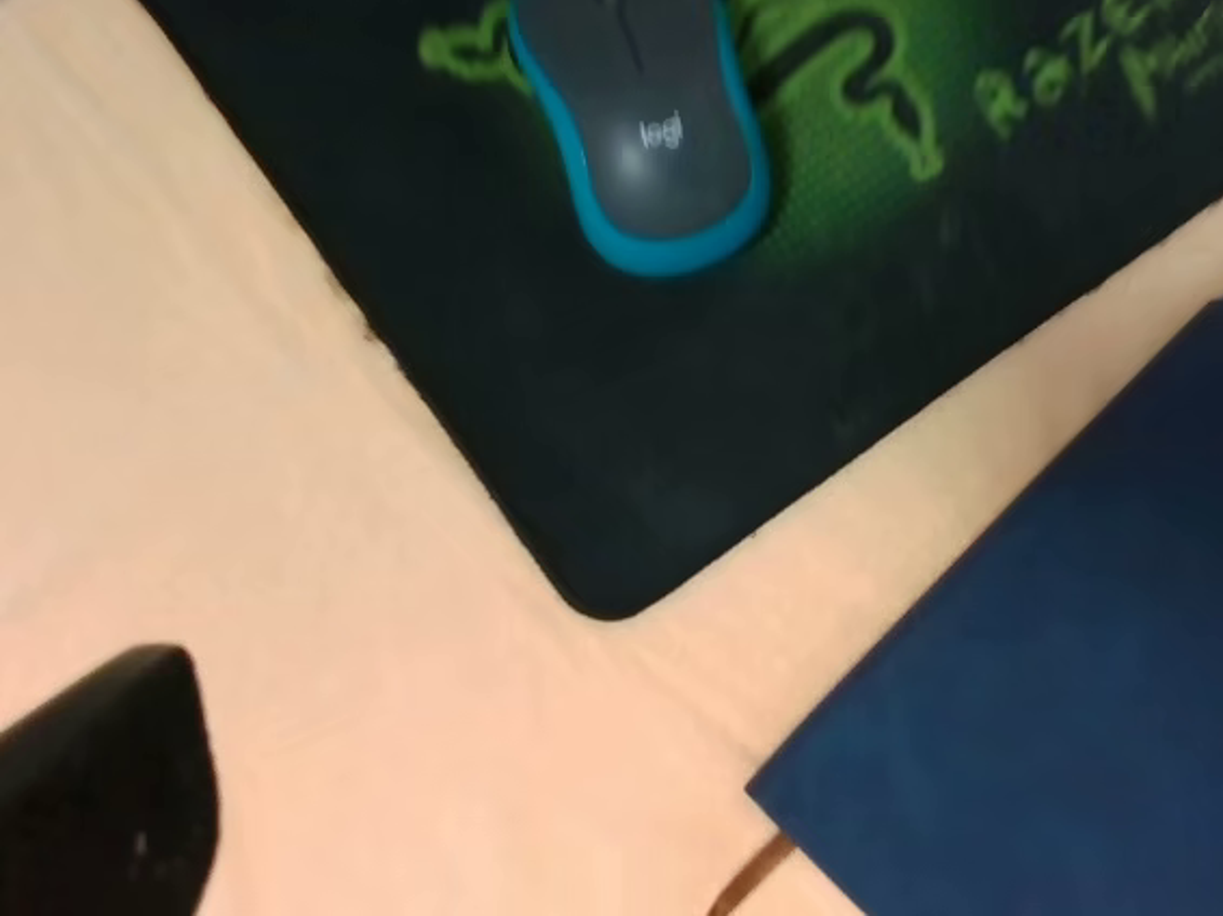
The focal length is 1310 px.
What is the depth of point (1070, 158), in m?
0.382
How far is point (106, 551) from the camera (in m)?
0.384
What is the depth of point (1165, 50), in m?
0.384
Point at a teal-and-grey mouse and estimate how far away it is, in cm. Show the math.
Location: (642, 106)
Opposite edges: (552, 130), (740, 74)
Size in the image = √((740 − 552)² + (130 − 74)²) = 196 px
Physical size ≈ 5.2 cm
Depth = focal length × physical size ÷ size in the image = 1310 × 5.2 ÷ 196 = 34.8 cm
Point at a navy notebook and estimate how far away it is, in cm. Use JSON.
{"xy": [1124, 681], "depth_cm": 37.2}
